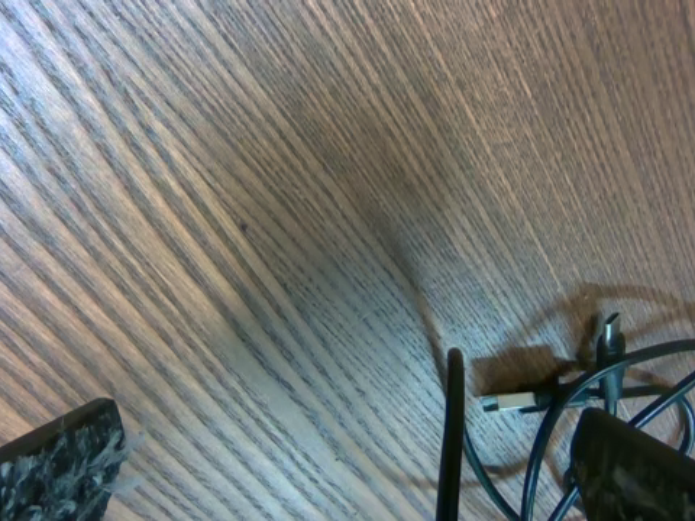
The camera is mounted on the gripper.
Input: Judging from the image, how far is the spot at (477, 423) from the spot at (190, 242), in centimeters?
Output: 10.9 centimeters
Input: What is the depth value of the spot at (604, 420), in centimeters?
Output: 8.5 centimeters
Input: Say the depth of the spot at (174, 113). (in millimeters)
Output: 102 millimeters
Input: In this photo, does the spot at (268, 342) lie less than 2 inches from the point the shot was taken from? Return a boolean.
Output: false
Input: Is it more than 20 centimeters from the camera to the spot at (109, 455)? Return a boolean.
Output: false
